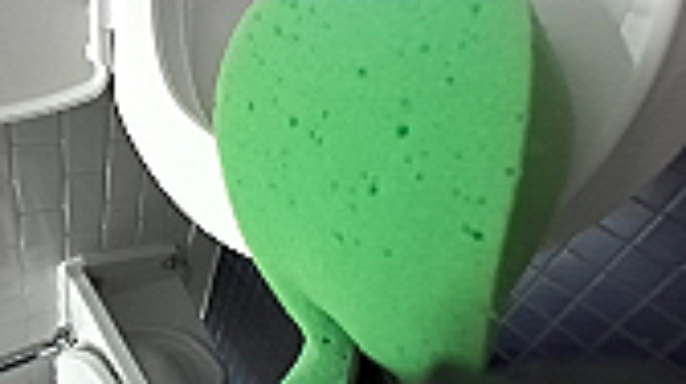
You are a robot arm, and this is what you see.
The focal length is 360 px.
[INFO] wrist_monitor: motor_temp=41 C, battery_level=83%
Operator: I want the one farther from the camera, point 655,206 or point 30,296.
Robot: Point 30,296
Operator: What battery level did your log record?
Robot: The log recorded a battery level of 83%.
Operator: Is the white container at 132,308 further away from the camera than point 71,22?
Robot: Yes
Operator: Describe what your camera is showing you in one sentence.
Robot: A green sponge fills the middle of the view in front of a rounded white fixture, with tiled surfaces and other white fittings around it.
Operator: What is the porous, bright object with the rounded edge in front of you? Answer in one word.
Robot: Sponge
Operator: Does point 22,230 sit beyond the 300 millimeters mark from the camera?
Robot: Yes
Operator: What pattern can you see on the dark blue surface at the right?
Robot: A grid of tiles
